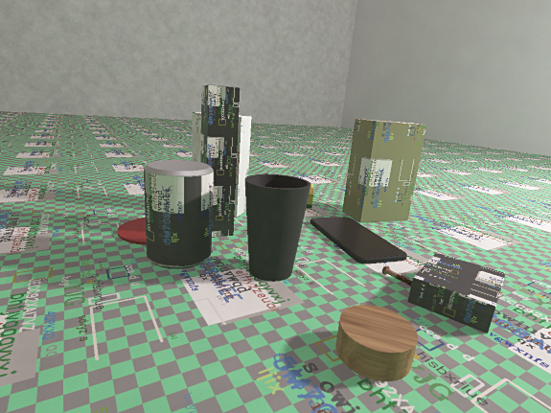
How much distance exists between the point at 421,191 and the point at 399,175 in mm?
334

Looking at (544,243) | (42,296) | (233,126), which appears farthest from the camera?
(544,243)

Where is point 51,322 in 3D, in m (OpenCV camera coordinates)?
(-0.181, 0.094, 0.271)

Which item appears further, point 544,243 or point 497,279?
point 544,243

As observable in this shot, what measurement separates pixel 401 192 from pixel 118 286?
46.5 centimetres

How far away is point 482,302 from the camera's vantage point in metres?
0.300

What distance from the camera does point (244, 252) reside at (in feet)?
1.400

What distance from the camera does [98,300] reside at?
0.999 ft

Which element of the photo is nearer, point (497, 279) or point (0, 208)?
point (497, 279)

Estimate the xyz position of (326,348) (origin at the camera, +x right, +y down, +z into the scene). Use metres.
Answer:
(0.040, 0.112, 0.267)

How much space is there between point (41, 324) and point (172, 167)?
18.0cm

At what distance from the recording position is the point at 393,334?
0.250 meters

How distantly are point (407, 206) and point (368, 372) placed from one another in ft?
1.364

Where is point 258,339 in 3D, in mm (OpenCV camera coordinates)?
(-14, 107, 270)

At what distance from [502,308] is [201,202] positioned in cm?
33.1

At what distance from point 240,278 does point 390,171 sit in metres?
0.336

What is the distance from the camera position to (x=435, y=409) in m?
0.219

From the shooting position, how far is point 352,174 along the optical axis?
0.598 m

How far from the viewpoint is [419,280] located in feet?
1.087

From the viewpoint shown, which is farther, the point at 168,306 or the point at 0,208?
the point at 0,208

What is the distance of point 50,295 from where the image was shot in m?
0.306

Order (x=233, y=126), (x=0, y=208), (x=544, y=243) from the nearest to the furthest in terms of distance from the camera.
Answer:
1. (x=233, y=126)
2. (x=0, y=208)
3. (x=544, y=243)

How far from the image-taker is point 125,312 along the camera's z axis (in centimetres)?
29.0
